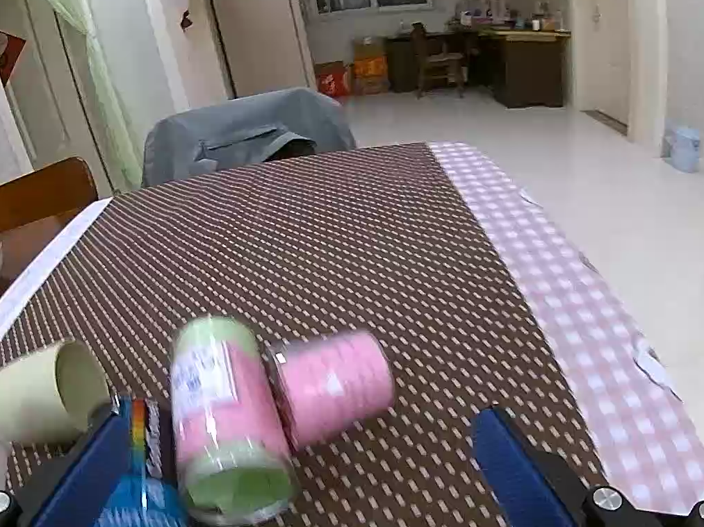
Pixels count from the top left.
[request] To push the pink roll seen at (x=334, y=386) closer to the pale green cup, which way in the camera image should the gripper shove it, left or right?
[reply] Left.
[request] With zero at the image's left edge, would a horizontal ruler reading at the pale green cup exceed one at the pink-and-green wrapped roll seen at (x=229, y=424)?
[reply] No.
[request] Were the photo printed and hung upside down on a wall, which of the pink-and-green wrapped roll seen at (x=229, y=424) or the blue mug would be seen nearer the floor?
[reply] The pink-and-green wrapped roll.
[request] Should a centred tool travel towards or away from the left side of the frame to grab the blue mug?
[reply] Towards.
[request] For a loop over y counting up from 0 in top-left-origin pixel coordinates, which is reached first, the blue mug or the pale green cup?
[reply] The pale green cup.
